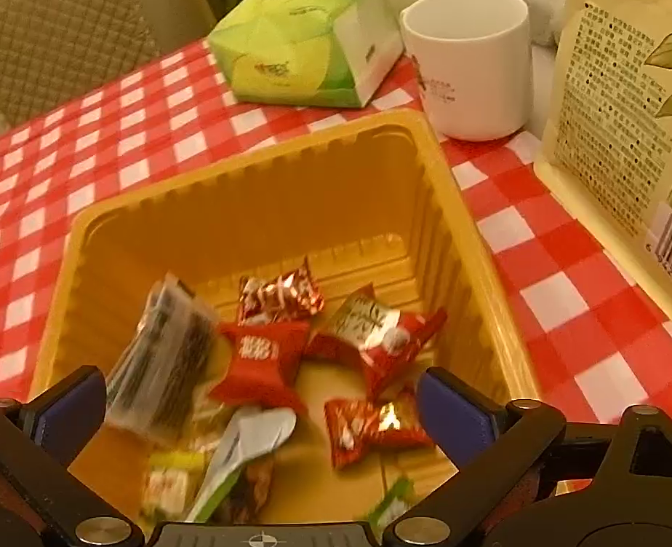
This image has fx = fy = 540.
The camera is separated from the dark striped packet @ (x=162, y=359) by 26cm.
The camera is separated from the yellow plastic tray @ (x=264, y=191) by 30cm.
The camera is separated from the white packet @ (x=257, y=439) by 23cm.
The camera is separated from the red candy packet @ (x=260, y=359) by 25cm.
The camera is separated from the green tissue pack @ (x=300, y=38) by 38cm.
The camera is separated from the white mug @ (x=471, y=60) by 30cm.
